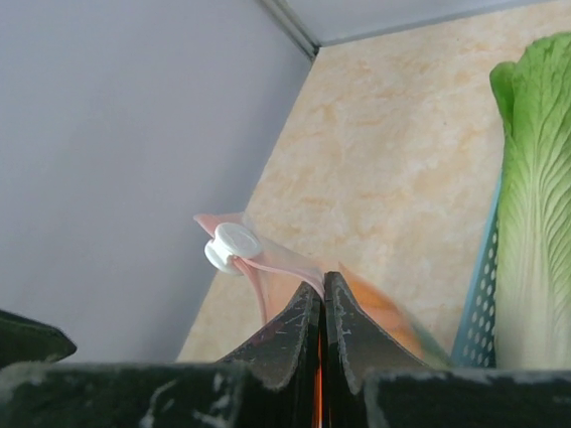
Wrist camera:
How much extra depth does the point at 273,125 have over the point at 93,49? Give it in cm. Tell me briefly.
Answer: The range offset of the point at 273,125 beyond the point at 93,49 is 22.5 cm.
What's the range from the camera to the point at 373,364? Give it in cm. Tell me briefly.
Answer: Relative to the camera, the point at 373,364 sits at a depth of 7.4 cm.
What depth would a depth sensor at the camera report for the point at 559,214? Give it in cm. Tell me briefly.
Answer: The range from the camera to the point at 559,214 is 30.9 cm.
So how far away from us is the point at 307,332 in this picture? Give it in cm. Tell me briefly.
Answer: The point at 307,332 lies at roughly 9.3 cm from the camera.
